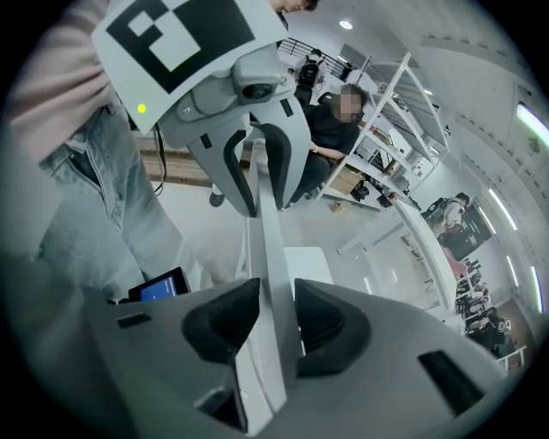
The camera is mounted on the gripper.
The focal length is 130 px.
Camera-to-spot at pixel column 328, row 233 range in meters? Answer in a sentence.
The distance from the camera to the spot at pixel column 328, row 233 comes out to 1.418 m.
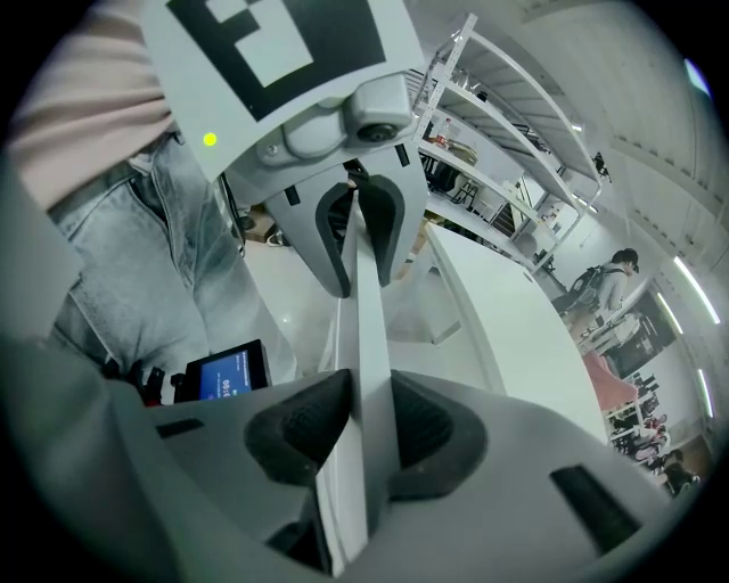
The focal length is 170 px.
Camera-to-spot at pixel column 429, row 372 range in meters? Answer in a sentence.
The distance from the camera to the spot at pixel column 429, row 372 comes out to 1.020 m.
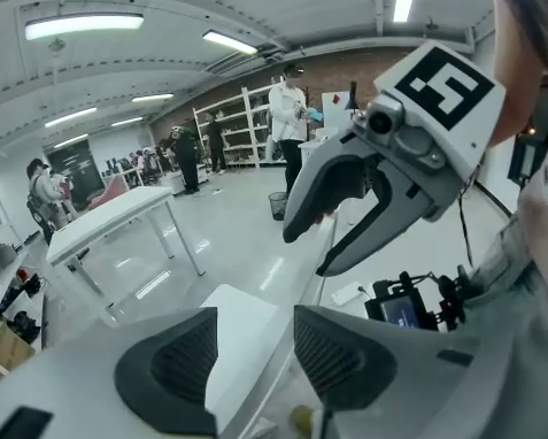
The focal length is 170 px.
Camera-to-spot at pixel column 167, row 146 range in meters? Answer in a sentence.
The distance from the camera to the spot at pixel column 167, row 146 comes out to 3.069 m.
